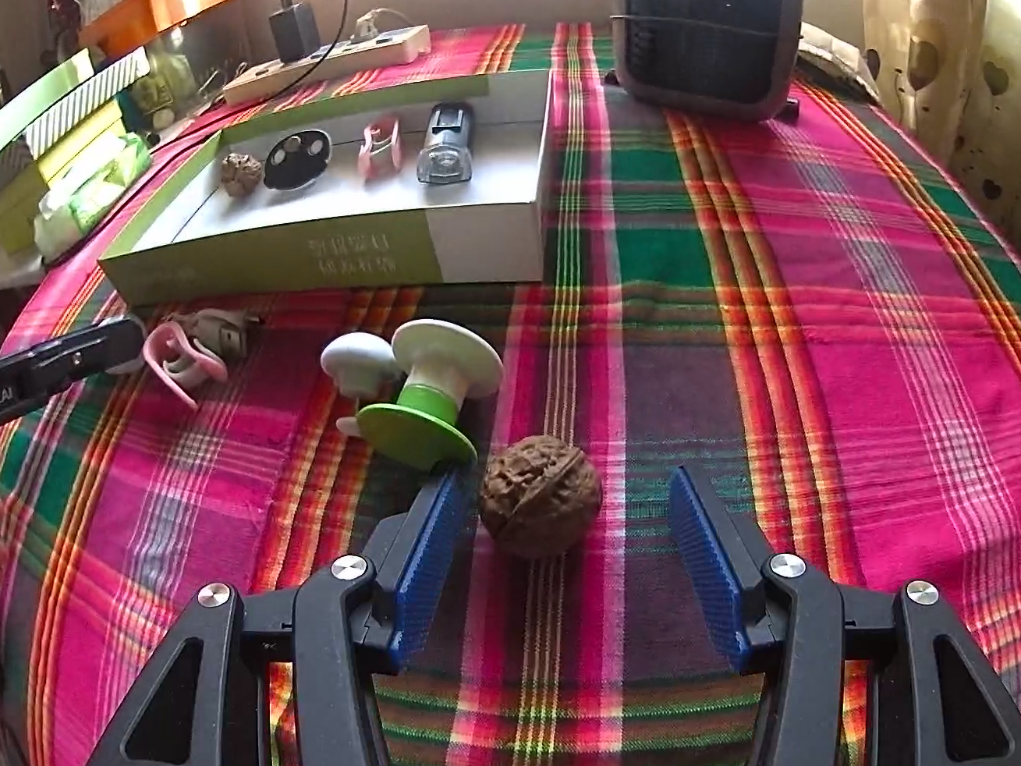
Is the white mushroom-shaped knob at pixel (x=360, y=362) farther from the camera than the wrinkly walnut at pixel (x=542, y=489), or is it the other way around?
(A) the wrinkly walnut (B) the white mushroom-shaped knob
B
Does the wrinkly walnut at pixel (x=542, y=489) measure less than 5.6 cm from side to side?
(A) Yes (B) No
A
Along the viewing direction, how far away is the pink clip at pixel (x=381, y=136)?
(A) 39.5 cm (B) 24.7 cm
B
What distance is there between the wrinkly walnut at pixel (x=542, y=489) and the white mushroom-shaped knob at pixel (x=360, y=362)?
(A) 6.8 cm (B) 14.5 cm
A
